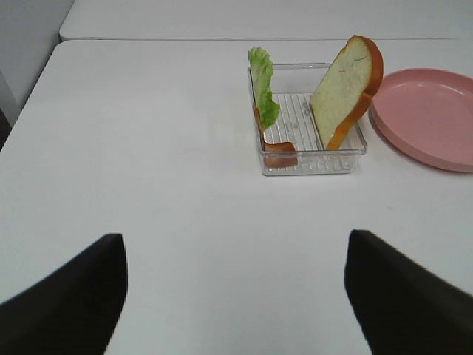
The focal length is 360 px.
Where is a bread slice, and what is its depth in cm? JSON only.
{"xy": [341, 100], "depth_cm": 48.2}
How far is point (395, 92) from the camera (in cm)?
59.0
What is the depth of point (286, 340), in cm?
34.6
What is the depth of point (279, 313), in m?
0.362
